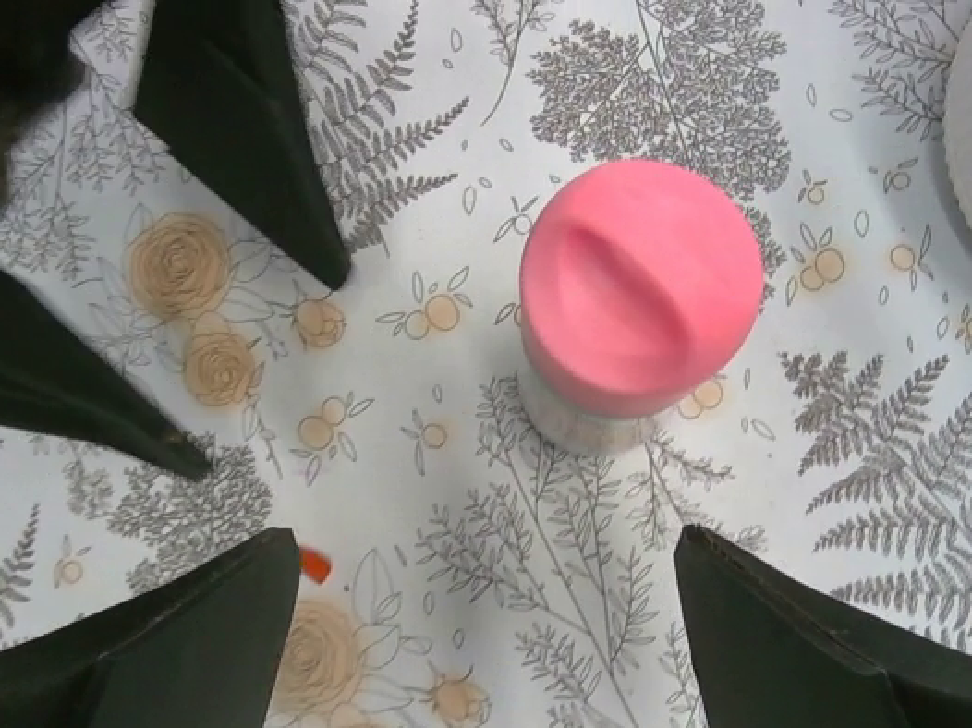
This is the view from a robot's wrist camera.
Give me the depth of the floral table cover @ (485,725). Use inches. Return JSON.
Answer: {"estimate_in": 9.6}
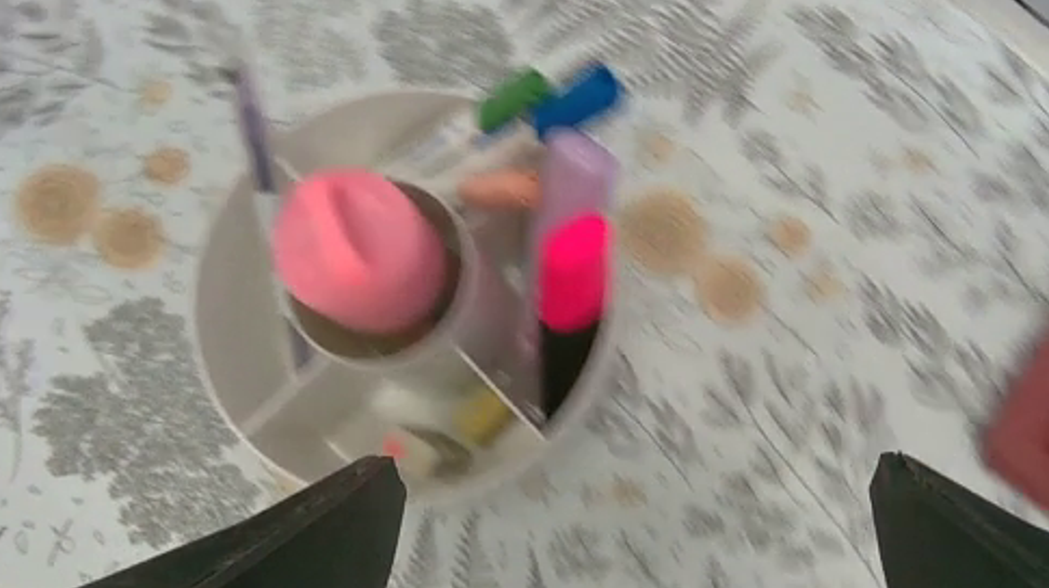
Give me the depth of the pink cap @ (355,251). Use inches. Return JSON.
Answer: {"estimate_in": 8.9}
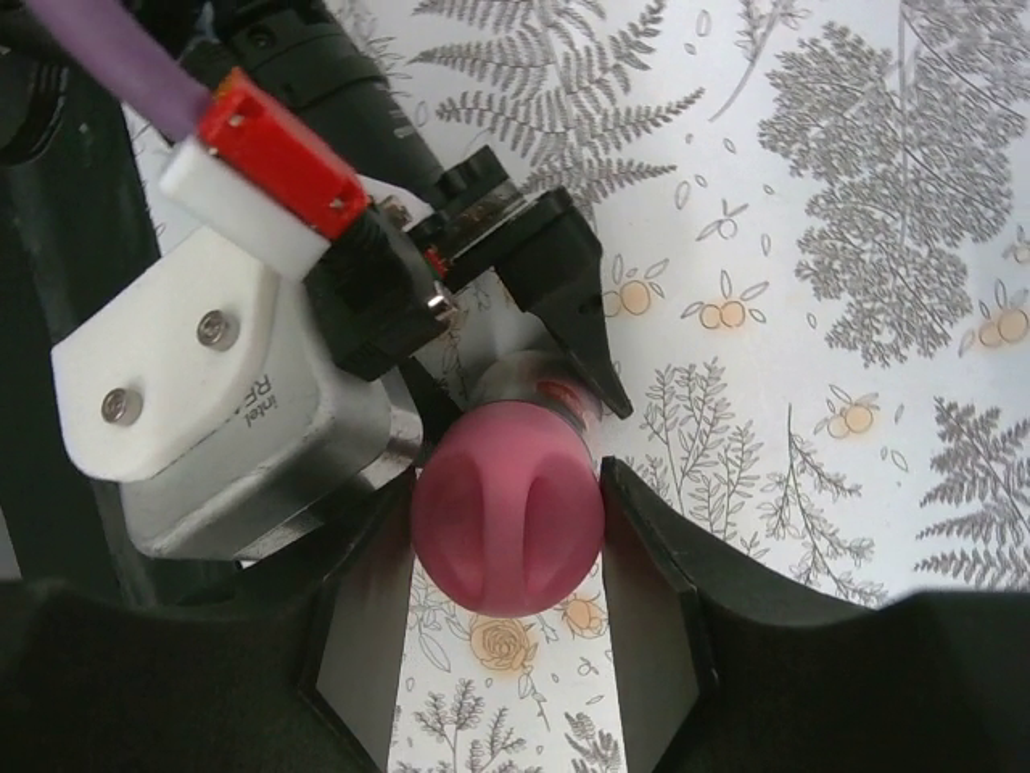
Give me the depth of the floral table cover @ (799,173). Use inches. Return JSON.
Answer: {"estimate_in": 8.9}
